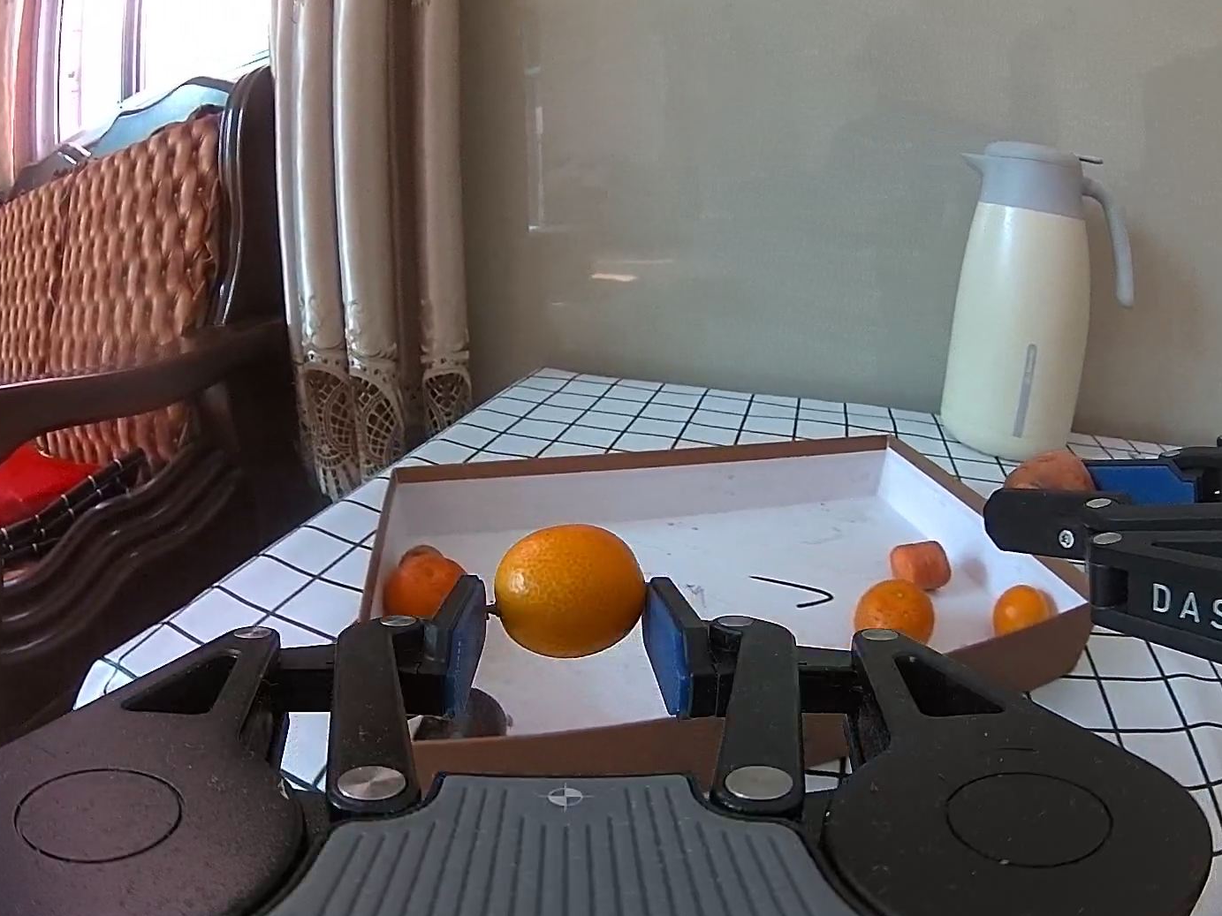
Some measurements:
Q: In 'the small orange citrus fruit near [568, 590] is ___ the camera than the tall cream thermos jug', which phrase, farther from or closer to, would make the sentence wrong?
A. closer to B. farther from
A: B.
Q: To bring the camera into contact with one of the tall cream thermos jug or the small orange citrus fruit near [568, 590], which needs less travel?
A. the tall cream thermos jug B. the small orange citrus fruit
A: B.
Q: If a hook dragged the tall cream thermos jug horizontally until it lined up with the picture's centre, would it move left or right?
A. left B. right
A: A.
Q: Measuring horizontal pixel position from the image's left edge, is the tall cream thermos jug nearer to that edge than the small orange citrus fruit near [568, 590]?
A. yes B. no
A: B.
